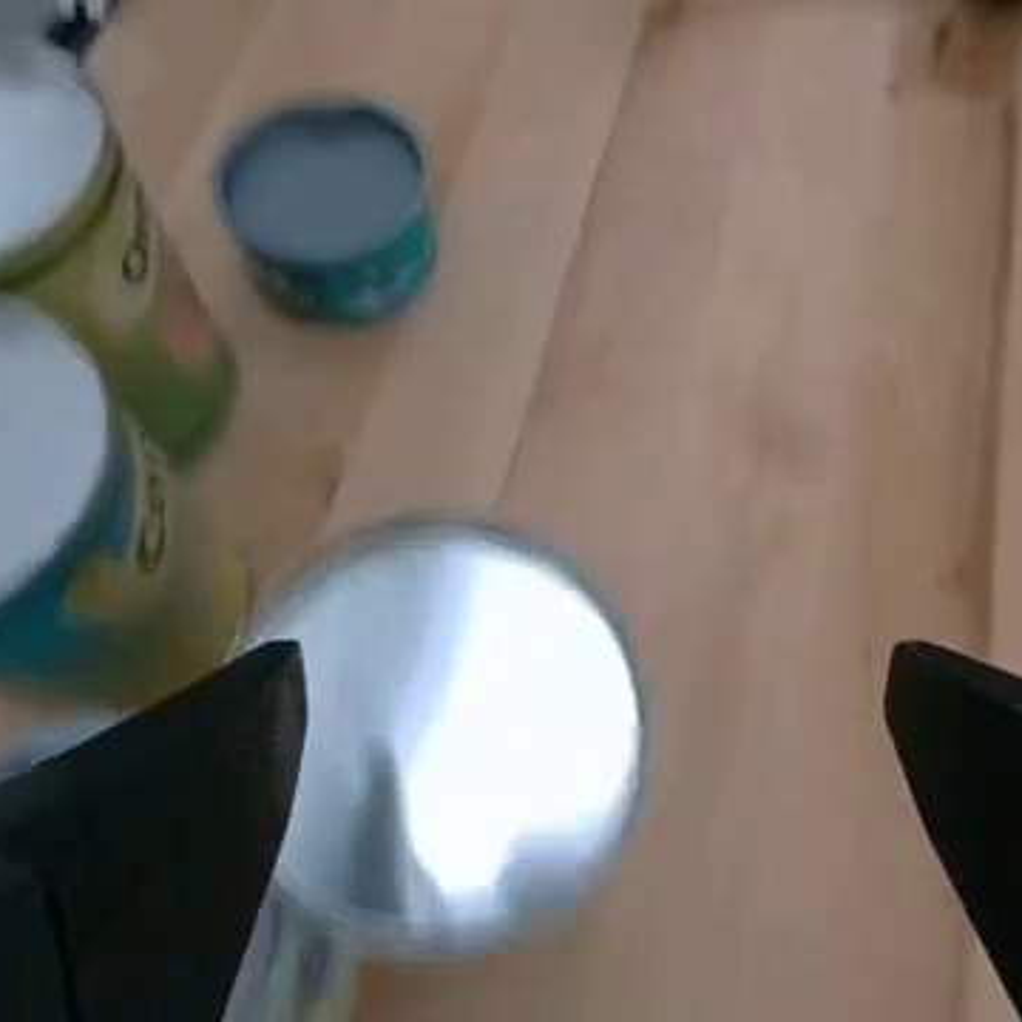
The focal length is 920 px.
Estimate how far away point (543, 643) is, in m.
0.15
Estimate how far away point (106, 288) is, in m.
0.20
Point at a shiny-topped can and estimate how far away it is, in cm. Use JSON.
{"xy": [469, 782], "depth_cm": 13.9}
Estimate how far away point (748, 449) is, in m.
0.27
